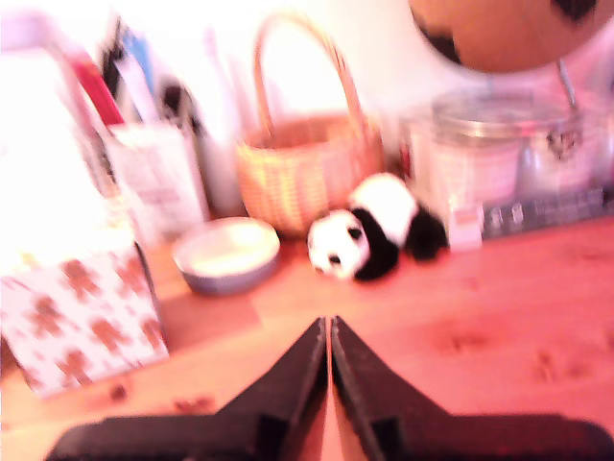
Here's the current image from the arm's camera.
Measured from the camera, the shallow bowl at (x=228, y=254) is 51.6 cm away.
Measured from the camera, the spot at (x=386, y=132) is 67.6 cm away.
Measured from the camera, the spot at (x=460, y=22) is 45.8 cm away.
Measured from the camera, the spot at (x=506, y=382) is 33.7 cm away.
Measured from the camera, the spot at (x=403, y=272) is 48.0 cm away.
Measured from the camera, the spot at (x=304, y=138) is 64.1 cm away.
